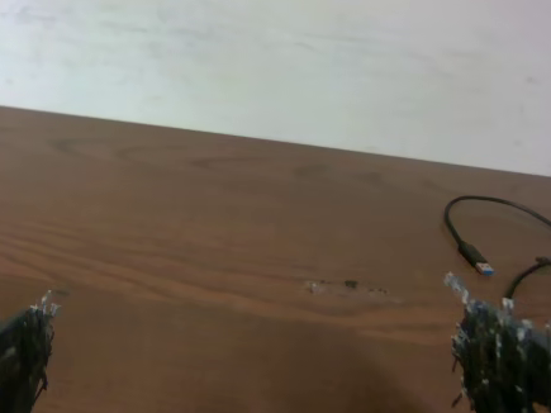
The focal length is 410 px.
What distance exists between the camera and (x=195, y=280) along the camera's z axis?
0.35 meters

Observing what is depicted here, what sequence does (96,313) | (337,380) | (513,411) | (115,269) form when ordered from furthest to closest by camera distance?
(115,269), (96,313), (337,380), (513,411)

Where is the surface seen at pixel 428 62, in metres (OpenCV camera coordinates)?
(0.200, -0.190, 0.552)

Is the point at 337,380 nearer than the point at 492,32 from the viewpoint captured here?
Yes

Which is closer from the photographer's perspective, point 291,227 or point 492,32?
point 291,227

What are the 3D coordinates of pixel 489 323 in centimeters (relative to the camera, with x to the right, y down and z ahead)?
(4.3, 2.4, 8.6)

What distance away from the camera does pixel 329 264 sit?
394 millimetres

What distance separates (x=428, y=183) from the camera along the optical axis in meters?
0.56

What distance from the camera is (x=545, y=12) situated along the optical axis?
0.51 meters

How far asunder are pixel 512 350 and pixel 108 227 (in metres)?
0.38

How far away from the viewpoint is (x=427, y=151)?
61.6 centimetres

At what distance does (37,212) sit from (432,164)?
0.52m

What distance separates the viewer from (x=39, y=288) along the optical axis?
1.053 ft

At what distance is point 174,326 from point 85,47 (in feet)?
1.52

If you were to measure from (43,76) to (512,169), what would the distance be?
0.71 metres

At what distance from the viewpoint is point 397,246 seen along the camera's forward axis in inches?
16.97

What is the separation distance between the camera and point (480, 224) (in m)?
0.48

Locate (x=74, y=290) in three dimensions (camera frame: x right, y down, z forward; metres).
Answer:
(-0.164, 0.069, 0.323)

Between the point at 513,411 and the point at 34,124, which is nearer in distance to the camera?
the point at 513,411

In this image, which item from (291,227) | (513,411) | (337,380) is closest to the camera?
(513,411)

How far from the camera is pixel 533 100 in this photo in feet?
1.86

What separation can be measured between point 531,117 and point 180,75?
1.603 feet

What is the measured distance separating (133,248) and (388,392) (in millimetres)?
243
